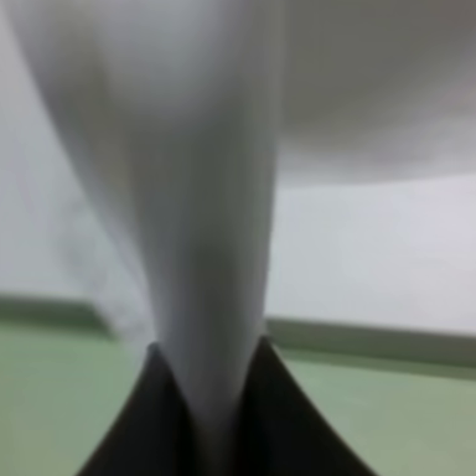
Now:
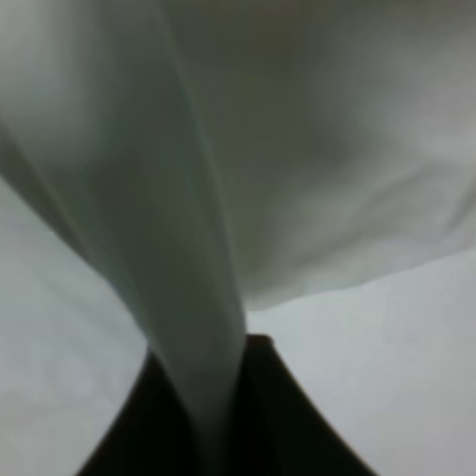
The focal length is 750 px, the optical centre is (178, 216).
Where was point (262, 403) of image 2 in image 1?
on the gripper
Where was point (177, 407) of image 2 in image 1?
on the gripper
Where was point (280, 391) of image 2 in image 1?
on the gripper
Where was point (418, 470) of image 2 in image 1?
out of view
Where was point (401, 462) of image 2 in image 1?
out of view
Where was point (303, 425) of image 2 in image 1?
on the gripper
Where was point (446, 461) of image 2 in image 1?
out of view
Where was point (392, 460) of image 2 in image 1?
out of view
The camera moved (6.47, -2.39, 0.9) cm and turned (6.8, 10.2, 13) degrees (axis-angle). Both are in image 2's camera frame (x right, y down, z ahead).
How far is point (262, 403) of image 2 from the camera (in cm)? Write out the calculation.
In image 1: it moves with the camera, so can't triangulate
Estimated depth ≈ 9.8 cm
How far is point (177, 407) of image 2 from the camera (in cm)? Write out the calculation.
In image 1: it moves with the camera, so can't triangulate
Estimated depth ≈ 10.0 cm
